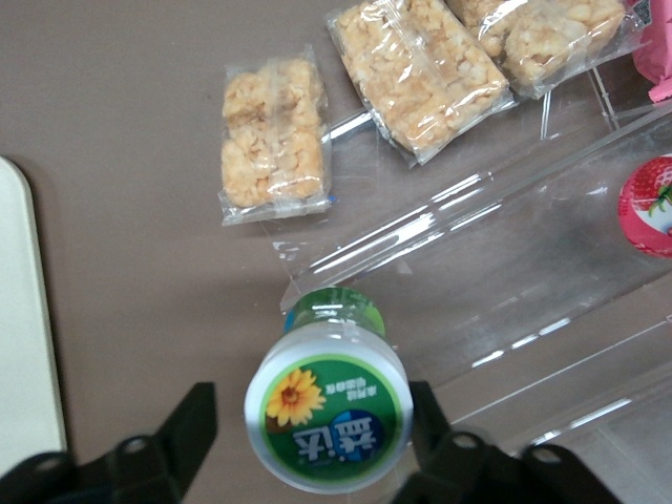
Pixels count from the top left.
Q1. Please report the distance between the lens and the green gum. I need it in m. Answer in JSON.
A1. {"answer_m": 0.132}

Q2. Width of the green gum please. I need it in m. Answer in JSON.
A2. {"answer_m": 0.054}

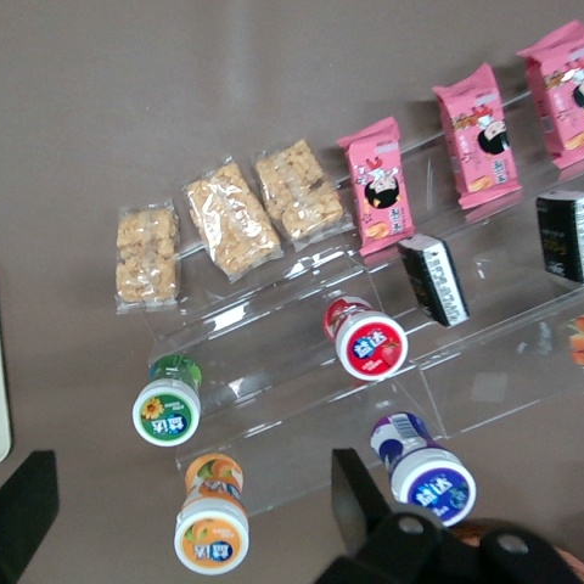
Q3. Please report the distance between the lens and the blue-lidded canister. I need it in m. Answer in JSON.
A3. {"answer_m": 0.332}

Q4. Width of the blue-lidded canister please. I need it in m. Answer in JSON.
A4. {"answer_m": 0.052}

